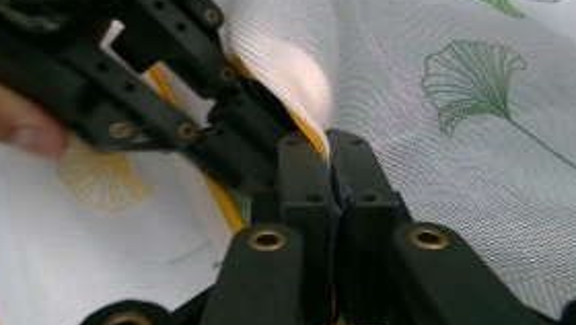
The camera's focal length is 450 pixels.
[request] Distance from camera: which is greater, the spot at (307, 153) or the spot at (25, 140)?
[reply] The spot at (25, 140)
[request] What's the difference between how far the spot at (548, 177) is and how far the spot at (354, 299) is from the camera (m)?
[reply] 0.128 meters
[request] Less than 0.044 meters between the lens and the spot at (305, 175)? True or false?
[reply] False
[request] Distance of the spot at (27, 217) from camera < 0.3 meters? True or false?
[reply] True
